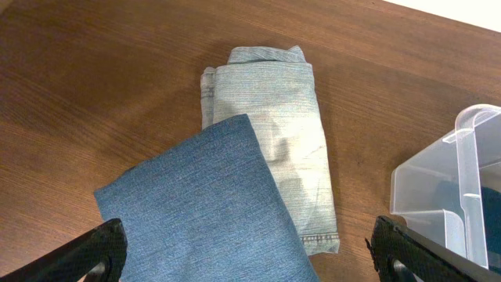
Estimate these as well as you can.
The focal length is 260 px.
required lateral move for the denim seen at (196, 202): Left.
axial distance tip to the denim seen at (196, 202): 11.2 centimetres.
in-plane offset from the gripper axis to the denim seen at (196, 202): 4.9 centimetres left and 7.9 centimetres down.
